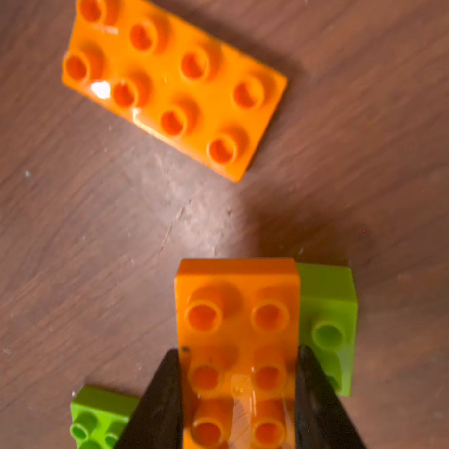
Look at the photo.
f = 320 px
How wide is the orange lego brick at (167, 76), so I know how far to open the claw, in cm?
3.3 cm.
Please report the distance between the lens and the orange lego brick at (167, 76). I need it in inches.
3.9 in.
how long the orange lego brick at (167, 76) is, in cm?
6.5 cm.
